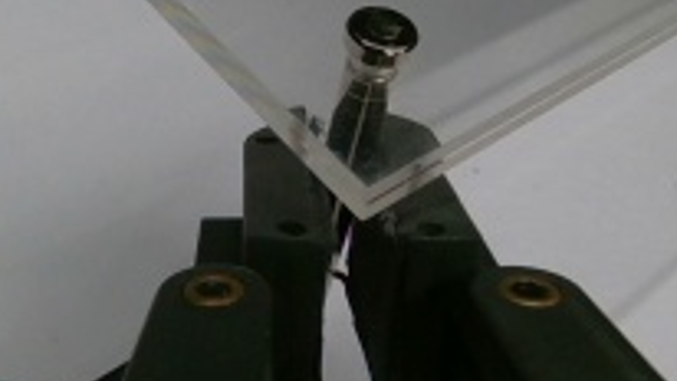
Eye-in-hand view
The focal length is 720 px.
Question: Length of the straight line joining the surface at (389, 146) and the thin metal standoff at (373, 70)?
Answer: 1.2cm

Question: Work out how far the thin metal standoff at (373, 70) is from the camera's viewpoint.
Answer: 8.3cm

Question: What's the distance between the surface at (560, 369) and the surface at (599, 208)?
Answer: 11.5cm

